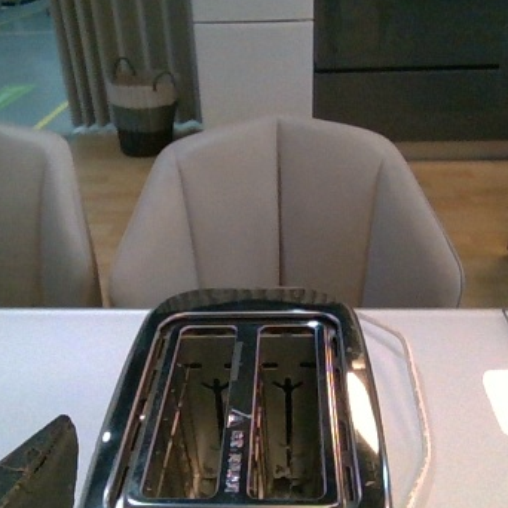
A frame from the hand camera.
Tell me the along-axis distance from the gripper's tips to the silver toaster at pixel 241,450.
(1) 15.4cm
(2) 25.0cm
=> (1)
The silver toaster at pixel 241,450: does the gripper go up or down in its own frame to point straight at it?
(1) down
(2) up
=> (1)
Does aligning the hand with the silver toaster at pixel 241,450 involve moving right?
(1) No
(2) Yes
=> (1)
